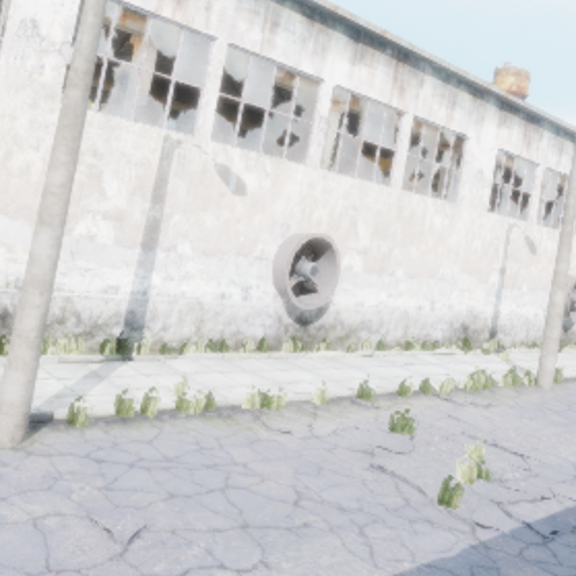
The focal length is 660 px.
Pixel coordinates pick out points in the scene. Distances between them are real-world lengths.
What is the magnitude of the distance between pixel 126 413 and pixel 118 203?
17.4ft

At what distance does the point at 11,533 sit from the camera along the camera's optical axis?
769cm

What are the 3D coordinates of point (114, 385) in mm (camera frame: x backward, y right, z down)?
(-13557, -3440, 1787)

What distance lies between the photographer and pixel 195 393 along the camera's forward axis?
14062 mm

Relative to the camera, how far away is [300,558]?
8.42 m

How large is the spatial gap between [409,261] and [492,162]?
6.13m

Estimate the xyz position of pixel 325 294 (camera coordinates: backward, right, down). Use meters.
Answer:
(-19.70, 1.06, 0.03)

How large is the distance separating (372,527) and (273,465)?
2.04 m

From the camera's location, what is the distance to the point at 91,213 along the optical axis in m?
14.7

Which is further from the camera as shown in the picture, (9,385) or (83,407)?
(83,407)

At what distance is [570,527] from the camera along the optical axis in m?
10.9

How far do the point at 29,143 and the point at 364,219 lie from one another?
1109cm

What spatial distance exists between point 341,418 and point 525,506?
4.05 m

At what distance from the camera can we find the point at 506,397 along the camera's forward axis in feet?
63.5

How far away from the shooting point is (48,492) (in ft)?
28.7

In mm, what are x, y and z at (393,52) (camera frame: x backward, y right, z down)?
(-20577, 3433, -7726)

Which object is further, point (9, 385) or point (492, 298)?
point (492, 298)

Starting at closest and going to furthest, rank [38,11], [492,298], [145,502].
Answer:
[145,502]
[38,11]
[492,298]

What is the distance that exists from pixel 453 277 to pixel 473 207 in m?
2.84

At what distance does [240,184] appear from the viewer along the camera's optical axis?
17.4 metres

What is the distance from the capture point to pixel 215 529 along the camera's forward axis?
8.68 m

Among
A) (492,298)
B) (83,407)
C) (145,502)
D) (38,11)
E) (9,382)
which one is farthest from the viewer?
(492,298)

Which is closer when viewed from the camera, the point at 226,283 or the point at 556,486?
the point at 556,486
